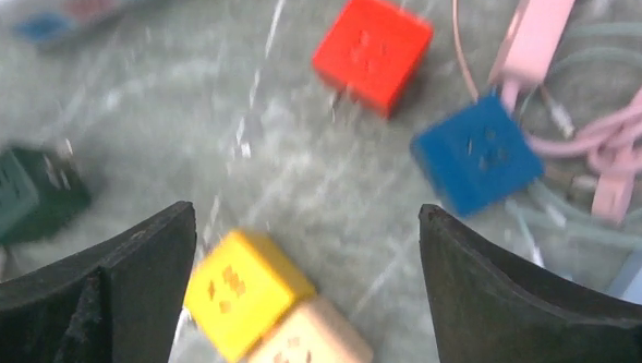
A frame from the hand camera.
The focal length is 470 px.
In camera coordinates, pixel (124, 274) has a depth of 9.9 centimeters.
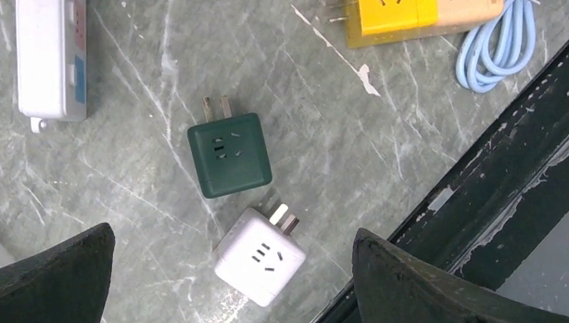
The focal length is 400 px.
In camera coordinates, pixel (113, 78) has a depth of 33.7 centimeters.
